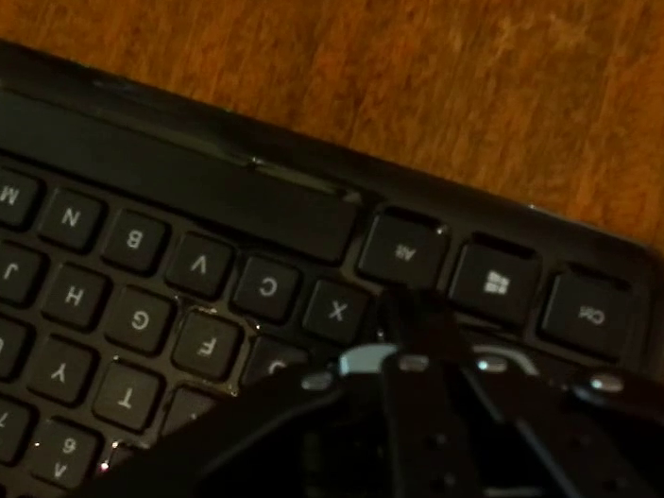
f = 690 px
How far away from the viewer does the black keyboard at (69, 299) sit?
About 6.9 inches.
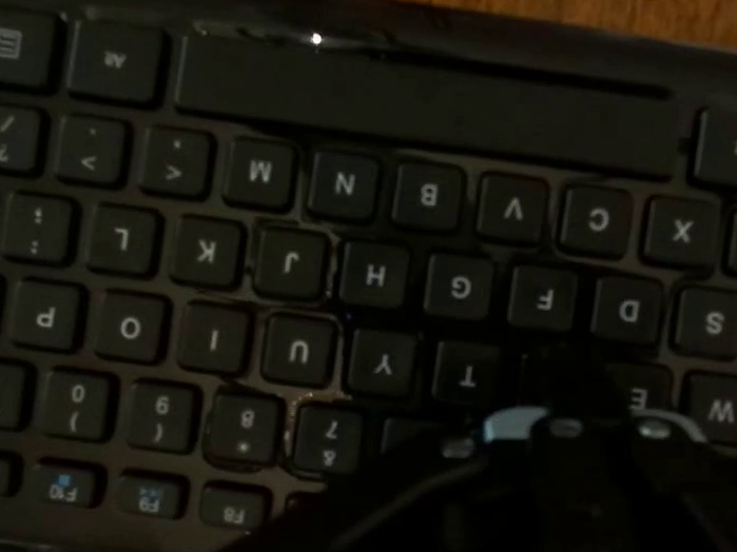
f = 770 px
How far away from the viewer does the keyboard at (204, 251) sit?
About 6.9 inches.
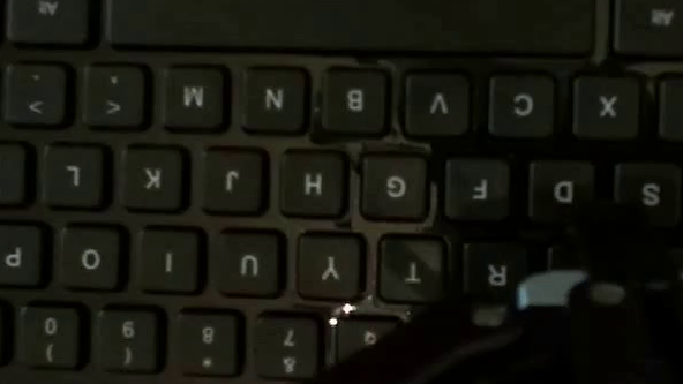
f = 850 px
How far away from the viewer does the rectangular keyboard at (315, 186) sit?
About 7.7 inches.
